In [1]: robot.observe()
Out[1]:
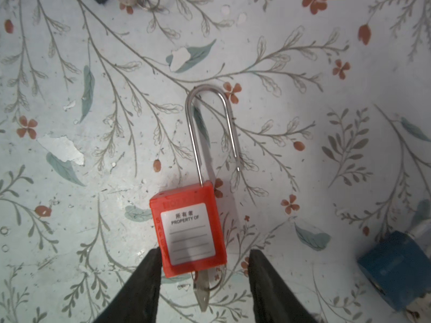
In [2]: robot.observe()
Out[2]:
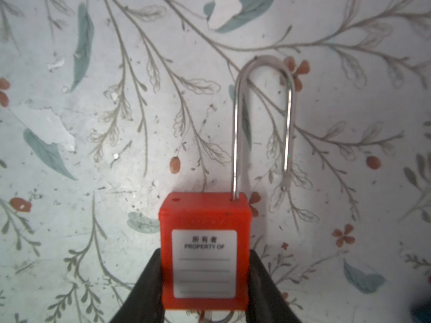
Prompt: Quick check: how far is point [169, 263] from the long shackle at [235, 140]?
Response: Just about 6.0 centimetres.

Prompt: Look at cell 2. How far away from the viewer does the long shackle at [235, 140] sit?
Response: 8.9 centimetres from the camera.

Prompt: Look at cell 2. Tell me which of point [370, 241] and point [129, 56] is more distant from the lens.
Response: It would be point [370, 241].

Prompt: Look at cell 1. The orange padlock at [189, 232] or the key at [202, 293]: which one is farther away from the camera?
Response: That would be the key.

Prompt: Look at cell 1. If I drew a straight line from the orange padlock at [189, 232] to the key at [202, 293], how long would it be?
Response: Somewhere around 5.5 centimetres.

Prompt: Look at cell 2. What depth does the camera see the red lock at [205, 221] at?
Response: That's 7.7 centimetres.

